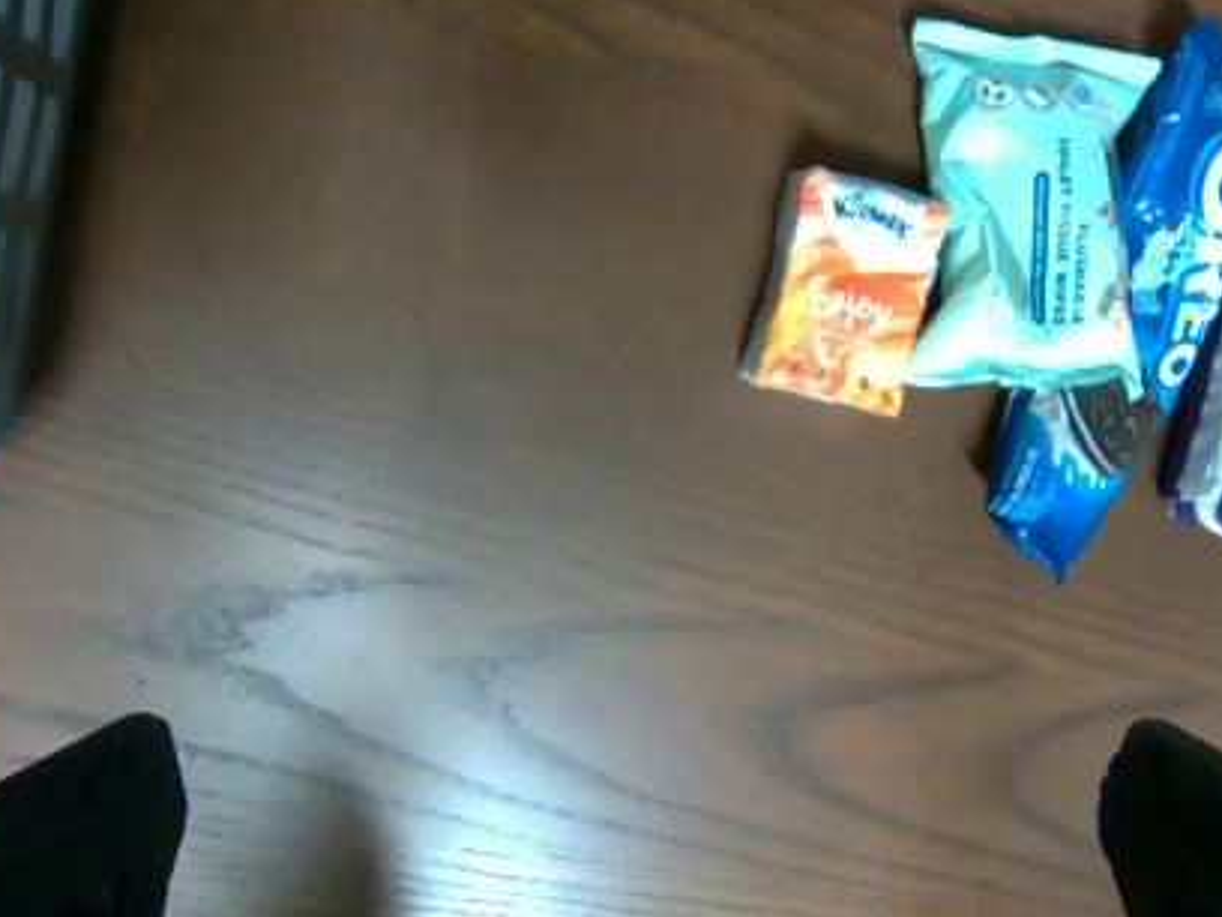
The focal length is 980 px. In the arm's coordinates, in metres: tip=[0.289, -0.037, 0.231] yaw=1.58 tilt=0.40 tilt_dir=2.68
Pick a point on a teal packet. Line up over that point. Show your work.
Teal packet: at (1031, 97)
Going straight down, the gripper lands at: (499, 457)
Offset right in the image: about 0.168 m
Offset up in the image: about 0.119 m
Image right, in the arm's axes = (cos(yaw), sin(yaw)) = (cos(1.58), sin(1.58)) = (-0.009, 1.000)
Image up, in the arm's axes = (-sin(yaw), cos(yaw)) = (-1.000, -0.009)
Move = offset right * image right + offset up * image up = 0.168 * (-0.009, 1.000) + 0.119 * (-1.000, -0.009) = (-0.121, 0.167) m
Goal = tip + move = (0.289, -0.037) + (-0.121, 0.167) = (0.168, 0.130) m
Length of the move = sqrt((-0.121)^2 + 0.167^2) = 0.206 m
Lined up already (within 0.02 m)? 0.206 >= 0.02, so no
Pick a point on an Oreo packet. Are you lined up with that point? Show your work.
Oreo packet: at (1079, 430)
Going straight down, the gripper lands at: (499, 457)
Offset right in the image: about 0.196 m
Offset up in the image: about 0.011 m
Image right, in the arm's axes = (cos(yaw), sin(yaw)) = (cos(1.58), sin(1.58)) = (-0.009, 1.000)
Image up, in the arm's axes = (-sin(yaw), cos(yaw)) = (-1.000, -0.009)
Move = offset right * image right + offset up * image up = 0.196 * (-0.009, 1.000) + 0.011 * (-1.000, -0.009) = (-0.013, 0.196) m
Goal = tip + move = (0.289, -0.037) + (-0.013, 0.196) = (0.276, 0.159) m
Length of the move = sqrt((-0.013)^2 + 0.196^2) = 0.196 m
Lined up (within 0.02 m)? 0.196 >= 0.02, so no
